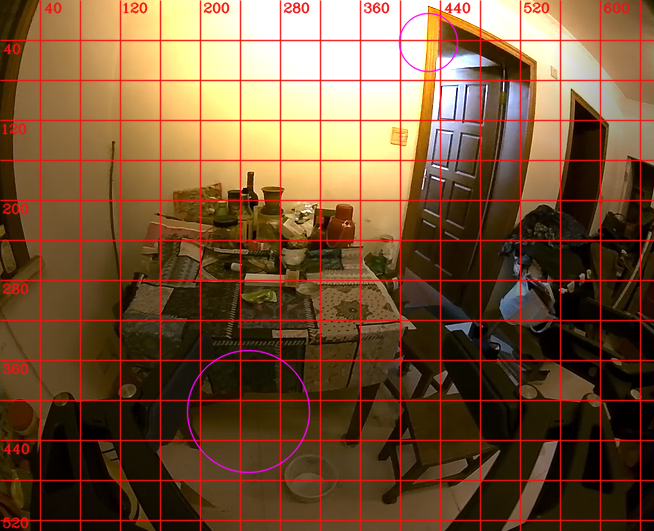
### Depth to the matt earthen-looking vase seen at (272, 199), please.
928 millimetres.

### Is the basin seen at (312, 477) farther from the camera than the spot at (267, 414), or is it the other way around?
The spot at (267, 414).

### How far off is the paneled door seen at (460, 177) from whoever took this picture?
1851 millimetres.

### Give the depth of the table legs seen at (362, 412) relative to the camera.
885 millimetres.

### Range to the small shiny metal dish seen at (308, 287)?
801 millimetres.

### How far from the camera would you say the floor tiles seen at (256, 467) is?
845 millimetres.

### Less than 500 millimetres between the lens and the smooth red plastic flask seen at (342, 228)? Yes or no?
No.

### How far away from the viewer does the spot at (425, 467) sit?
571 millimetres.

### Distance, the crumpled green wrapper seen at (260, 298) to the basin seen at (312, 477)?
744 millimetres.

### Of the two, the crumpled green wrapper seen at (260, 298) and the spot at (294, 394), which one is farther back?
The spot at (294, 394).

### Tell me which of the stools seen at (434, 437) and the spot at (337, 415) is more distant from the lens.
The spot at (337, 415).

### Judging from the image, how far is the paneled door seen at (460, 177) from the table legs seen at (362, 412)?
1781 millimetres.

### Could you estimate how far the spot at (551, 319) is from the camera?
1083 millimetres.

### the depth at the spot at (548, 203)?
1476 millimetres.

